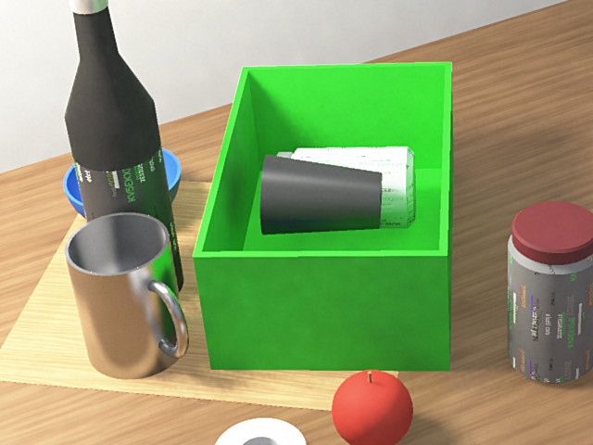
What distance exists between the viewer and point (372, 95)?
1.341 meters

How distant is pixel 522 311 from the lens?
3.580 feet

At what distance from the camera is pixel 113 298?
1.121 m

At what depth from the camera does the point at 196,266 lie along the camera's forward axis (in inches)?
43.65

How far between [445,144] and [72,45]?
0.584 meters

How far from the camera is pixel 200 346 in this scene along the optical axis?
1.199 metres

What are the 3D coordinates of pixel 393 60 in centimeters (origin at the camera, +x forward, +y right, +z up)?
(157.2, 10.9, 18.2)

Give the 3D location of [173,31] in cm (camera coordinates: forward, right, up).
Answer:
(166.6, -14.7, 22.7)

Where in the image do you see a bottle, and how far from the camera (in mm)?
(115,130), 1137 mm

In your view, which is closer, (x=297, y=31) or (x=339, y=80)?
(x=339, y=80)

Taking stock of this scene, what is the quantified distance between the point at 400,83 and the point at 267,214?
0.214m

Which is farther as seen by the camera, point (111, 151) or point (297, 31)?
point (297, 31)

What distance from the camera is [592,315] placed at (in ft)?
3.581

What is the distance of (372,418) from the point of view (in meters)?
1.045

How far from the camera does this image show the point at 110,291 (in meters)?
1.117

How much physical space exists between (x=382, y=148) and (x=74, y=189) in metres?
0.305

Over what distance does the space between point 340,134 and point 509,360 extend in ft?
1.064

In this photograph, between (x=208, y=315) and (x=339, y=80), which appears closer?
(x=208, y=315)

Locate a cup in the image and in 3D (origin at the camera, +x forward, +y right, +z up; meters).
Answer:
(318, 197), at (1.205, 0.019, 0.022)
